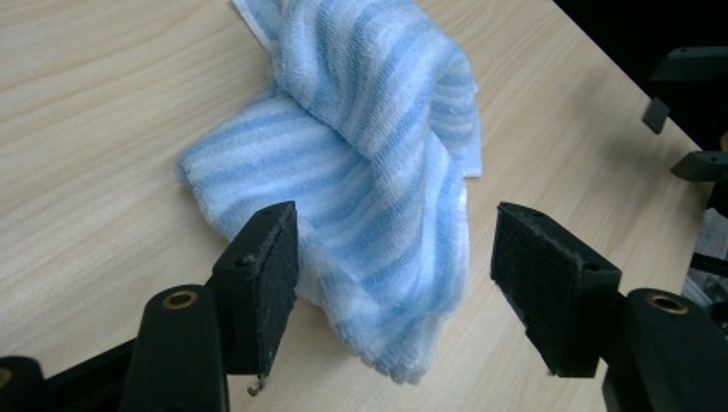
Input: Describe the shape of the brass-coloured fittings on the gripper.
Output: Round, ring-like
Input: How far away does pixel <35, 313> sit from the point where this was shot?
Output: It's about 148 millimeters away.
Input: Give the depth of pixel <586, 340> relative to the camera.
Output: It's about 72 millimeters away.
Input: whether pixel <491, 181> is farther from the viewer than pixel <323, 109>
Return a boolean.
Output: true
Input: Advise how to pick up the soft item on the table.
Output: Pinch a raised fold of the fabric between the jaws and lift it gently.
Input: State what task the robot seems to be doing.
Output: Picking up or folding a towel
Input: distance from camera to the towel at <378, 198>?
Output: Estimated at 156 millimeters.
